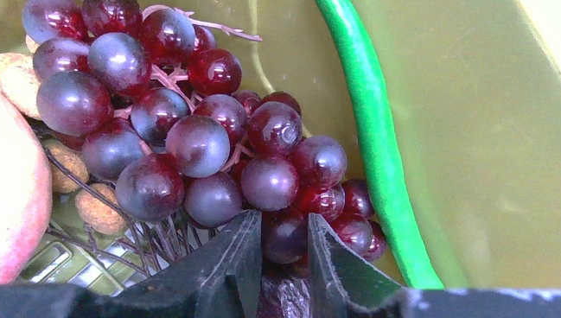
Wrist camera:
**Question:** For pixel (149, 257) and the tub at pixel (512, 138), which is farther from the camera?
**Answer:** Pixel (149, 257).

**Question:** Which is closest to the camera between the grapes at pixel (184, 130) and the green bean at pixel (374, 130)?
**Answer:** The grapes.

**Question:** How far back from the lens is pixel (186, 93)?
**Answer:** Approx. 133 mm.

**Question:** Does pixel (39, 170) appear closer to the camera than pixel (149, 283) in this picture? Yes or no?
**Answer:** No.

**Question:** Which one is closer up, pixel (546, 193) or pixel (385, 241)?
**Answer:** Pixel (546, 193).

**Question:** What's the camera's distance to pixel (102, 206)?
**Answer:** Approx. 154 mm.

